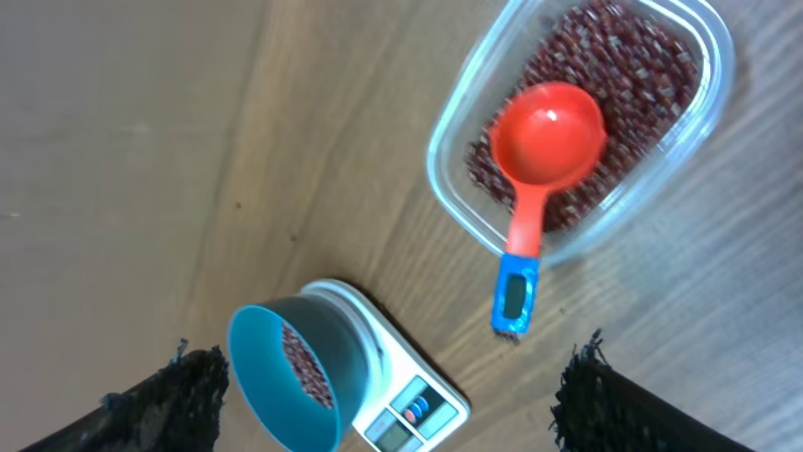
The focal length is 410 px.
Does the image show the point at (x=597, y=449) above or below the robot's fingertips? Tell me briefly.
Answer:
In the image, the point at (x=597, y=449) is below the robot's fingertips.
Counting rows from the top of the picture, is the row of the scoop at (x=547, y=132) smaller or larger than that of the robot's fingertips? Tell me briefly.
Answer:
The row number is smaller for the scoop at (x=547, y=132).
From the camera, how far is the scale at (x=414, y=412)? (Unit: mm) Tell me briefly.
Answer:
I'd say 418 mm.
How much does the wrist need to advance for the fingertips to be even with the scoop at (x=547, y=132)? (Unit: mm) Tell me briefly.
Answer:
Approximately 190 mm.
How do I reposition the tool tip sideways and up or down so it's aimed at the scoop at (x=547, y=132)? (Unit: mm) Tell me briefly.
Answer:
I'd say 94 mm to the right and 16 mm up.
